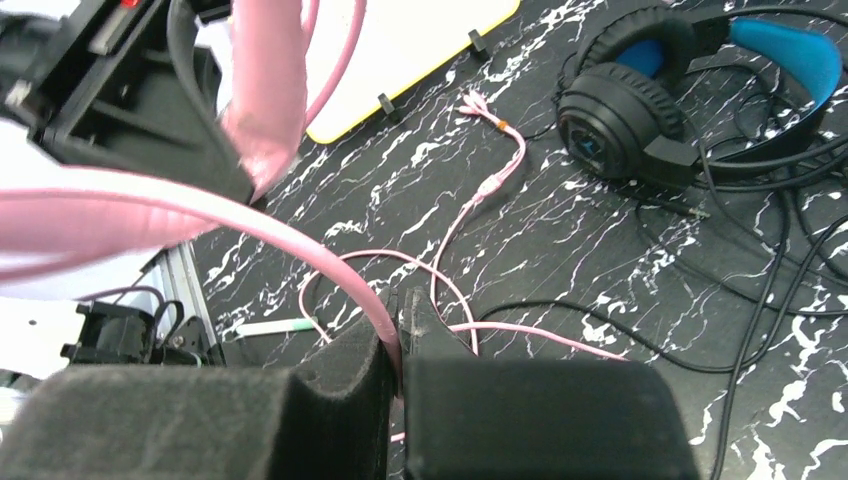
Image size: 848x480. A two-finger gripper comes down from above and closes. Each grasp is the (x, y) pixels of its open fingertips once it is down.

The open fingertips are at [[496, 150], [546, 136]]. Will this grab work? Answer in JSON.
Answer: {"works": true}

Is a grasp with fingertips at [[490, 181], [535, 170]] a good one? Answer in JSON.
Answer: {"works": false, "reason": "slips"}

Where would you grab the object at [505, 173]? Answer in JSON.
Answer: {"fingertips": [[503, 152], [530, 127]]}

